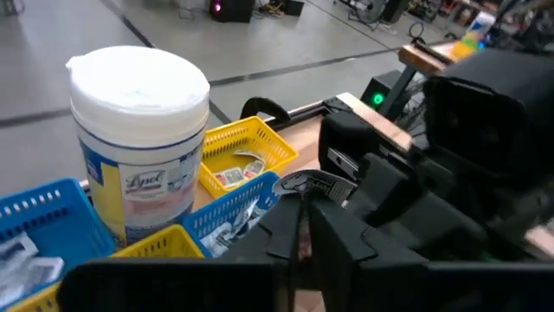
<question>Work out whether pixel <215, 109> or pixel <513, 132> is the more distant one.</question>
<answer>Pixel <215, 109></answer>
<question>Estimate depth: pixel <176, 102>. Give it in m.</question>
<answer>0.22 m</answer>
<question>Taking pixel <222, 104> as the closer one, how much farther is pixel <421, 25>? Give it in m.</question>
<answer>2.77 m</answer>
<question>How far away from the viewer does pixel <254, 24> sit? Give it in m.</question>
<answer>3.46 m</answer>
<question>What's the range from the camera to pixel <280, 39>? Give it in m.</question>
<answer>3.35 m</answer>
